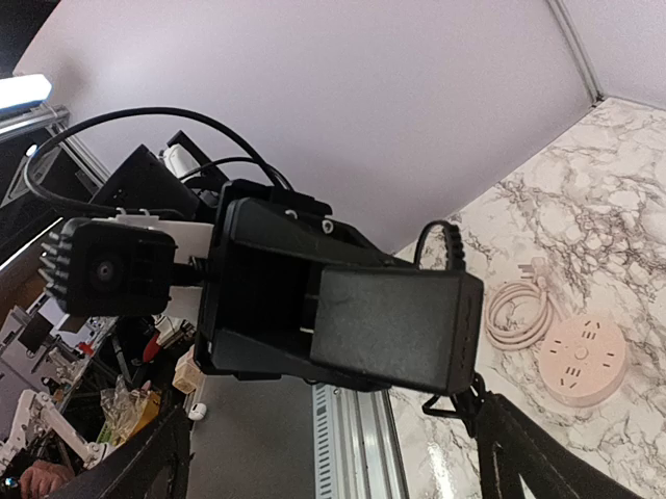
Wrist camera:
Question: How far does pixel (x=90, y=427) sit from the plug at (x=395, y=322)?
Answer: Roughly 3.48 meters.

Question: Could you tell me how far apart pixel (x=19, y=326) and pixel (x=135, y=344) really are?
Answer: Roughly 1.27 meters.

Question: When you look at this photo, can you tell me which of the two, pixel (x=135, y=344) or the plug at (x=395, y=322), is positioned farther away from the camera that took it?
Answer: Pixel (x=135, y=344).

Question: What is the distance between pixel (x=43, y=345) and pixel (x=545, y=21), measured point to point?
Answer: Roughly 4.05 meters.

Question: Can you tell if pixel (x=467, y=477) is closer to the camera than pixel (x=90, y=427)?
Answer: Yes.

Question: Could you check if pixel (x=79, y=419) is closer to the camera than 1 meter?
Answer: No.

Question: Pixel (x=545, y=21) vs pixel (x=43, y=345): is the first one nearer the camera?
Answer: Yes.

Question: camera to pixel (x=19, y=326) distance pls
Answer: Roughly 2.52 meters.

